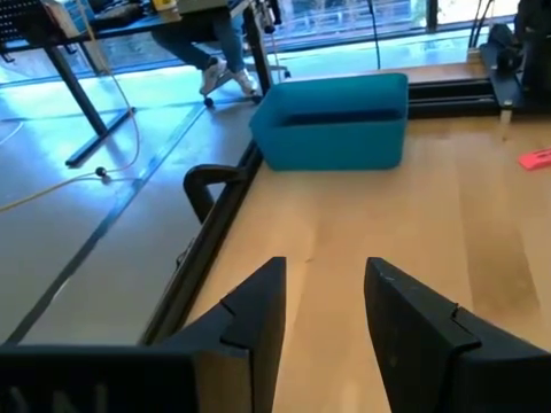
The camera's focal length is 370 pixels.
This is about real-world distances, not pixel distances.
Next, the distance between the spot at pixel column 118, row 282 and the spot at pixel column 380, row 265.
170.6 cm
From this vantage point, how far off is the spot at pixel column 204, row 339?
6.1 cm
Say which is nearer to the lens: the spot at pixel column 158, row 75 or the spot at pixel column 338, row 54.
the spot at pixel column 338, row 54
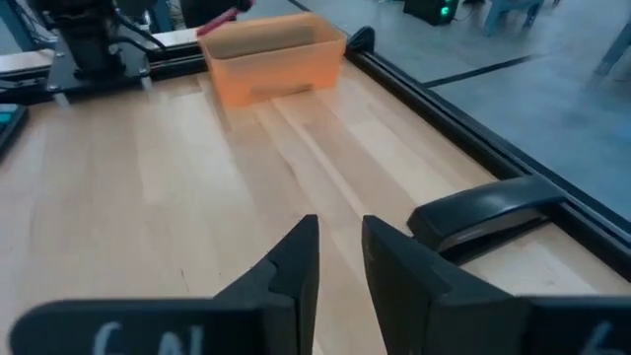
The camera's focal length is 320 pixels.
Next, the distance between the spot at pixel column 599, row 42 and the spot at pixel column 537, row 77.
110.2 cm
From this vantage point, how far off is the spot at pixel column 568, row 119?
197.2 cm
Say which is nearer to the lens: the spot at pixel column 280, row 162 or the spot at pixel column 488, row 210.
the spot at pixel column 488, row 210
